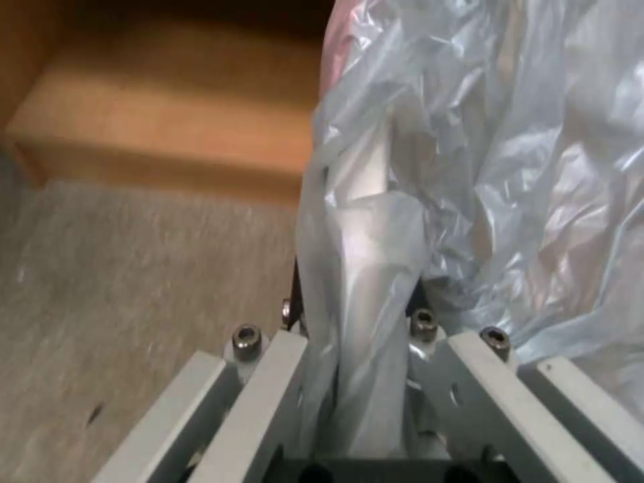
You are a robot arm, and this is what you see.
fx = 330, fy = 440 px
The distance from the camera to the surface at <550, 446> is 0.060 m.
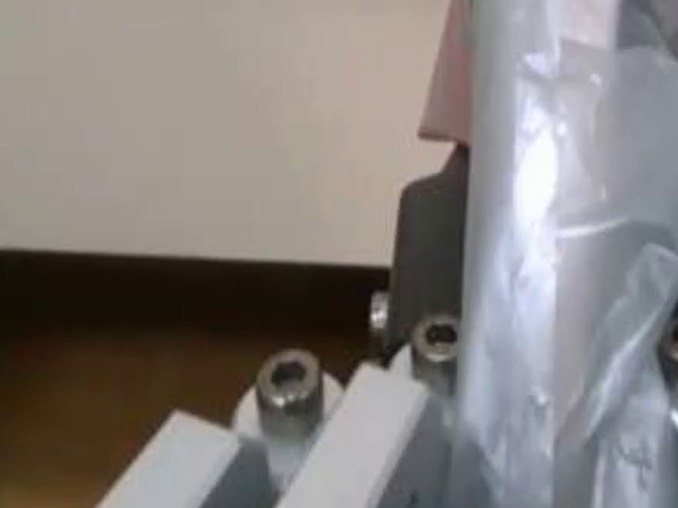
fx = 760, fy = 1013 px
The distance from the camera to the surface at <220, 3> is 0.261 m.
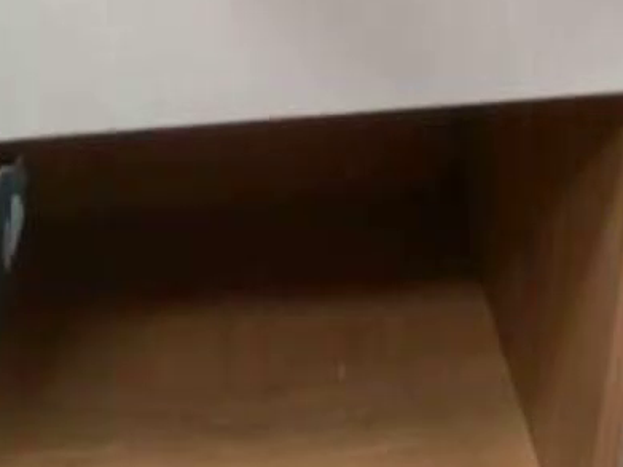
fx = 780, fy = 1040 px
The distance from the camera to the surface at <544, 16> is 0.272 m.
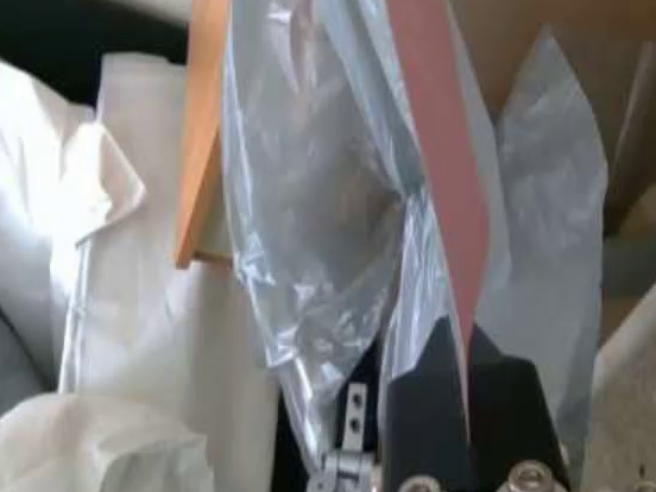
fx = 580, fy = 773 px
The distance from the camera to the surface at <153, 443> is 0.508 m.
